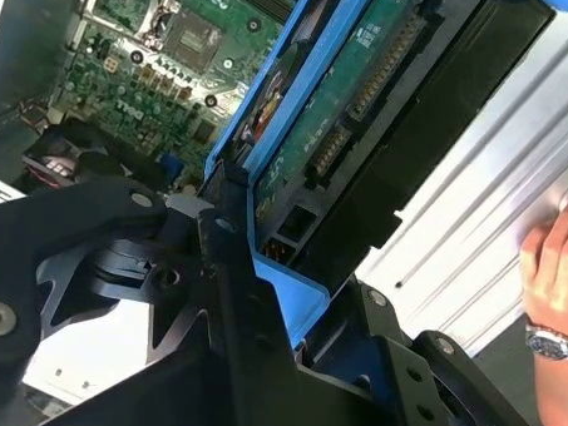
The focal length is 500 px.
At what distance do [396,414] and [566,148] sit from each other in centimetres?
47.6

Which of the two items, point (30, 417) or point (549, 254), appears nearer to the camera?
point (30, 417)

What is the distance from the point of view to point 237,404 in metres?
0.07

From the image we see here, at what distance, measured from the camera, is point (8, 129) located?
1.237 ft

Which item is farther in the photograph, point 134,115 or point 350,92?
point 134,115

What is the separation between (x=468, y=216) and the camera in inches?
20.50

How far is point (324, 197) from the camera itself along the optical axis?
0.422ft

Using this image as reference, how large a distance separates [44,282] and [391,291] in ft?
1.67

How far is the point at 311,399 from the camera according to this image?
0.09m

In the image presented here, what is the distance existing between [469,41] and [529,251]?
0.44m

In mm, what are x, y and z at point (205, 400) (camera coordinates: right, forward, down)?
(-12, 75, 29)

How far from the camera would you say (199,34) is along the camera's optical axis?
1.394ft

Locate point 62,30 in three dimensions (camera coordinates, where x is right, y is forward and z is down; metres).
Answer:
(-0.181, 0.398, -0.149)

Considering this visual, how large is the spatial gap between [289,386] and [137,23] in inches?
16.20

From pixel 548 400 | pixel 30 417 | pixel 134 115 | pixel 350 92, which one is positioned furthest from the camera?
pixel 548 400

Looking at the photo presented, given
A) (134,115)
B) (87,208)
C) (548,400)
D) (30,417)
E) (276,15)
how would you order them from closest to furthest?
(30,417) < (87,208) < (276,15) < (134,115) < (548,400)

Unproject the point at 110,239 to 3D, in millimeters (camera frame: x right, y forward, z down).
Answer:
(-36, 100, 6)

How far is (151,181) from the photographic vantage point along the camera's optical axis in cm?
40.5

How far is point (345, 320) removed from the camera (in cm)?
12.8

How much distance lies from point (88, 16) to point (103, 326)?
1.206 feet

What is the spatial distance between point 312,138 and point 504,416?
78mm

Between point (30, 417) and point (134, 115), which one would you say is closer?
point (30, 417)

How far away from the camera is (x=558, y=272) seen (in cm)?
48.2
